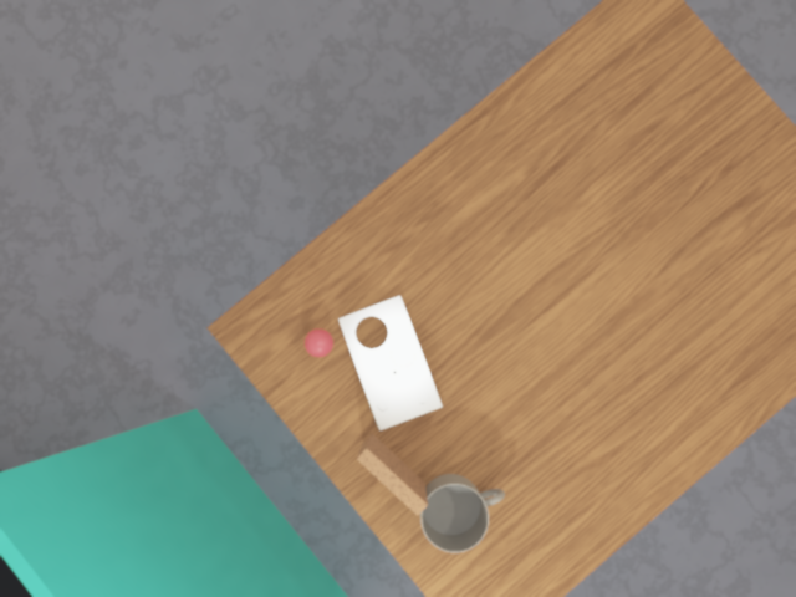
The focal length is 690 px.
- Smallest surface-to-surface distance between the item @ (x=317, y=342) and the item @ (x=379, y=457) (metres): 0.14
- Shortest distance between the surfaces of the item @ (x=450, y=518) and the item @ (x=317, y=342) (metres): 0.24
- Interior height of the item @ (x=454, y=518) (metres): 0.08
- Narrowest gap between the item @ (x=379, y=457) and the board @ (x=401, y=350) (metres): 0.01
